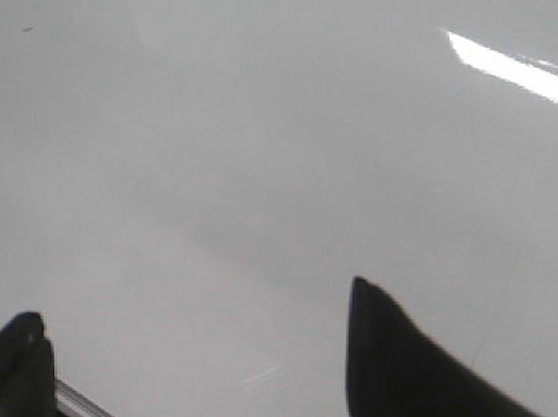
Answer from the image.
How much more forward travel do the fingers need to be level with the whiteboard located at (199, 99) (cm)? About 25.9 centimeters.
